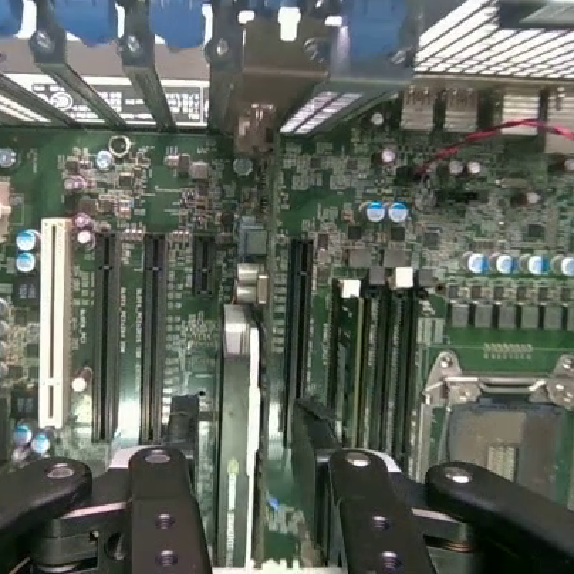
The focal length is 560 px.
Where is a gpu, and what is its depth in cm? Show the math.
Pixel: (236, 432)
Edge pixels: (220, 435), (258, 436)
Size in pixels = sqrt((258 - 220)^2 + (436 - 435)^2) = 38 px
Actual size: about 1.2 cm
Depth = focal length * actual size / size in pixels = 560 * 1.2 / 38 = 17.7 cm
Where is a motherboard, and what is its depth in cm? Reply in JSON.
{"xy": [182, 290], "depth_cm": 24.1}
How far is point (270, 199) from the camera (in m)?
0.221
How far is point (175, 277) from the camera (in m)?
0.241
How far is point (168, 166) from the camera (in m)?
0.238
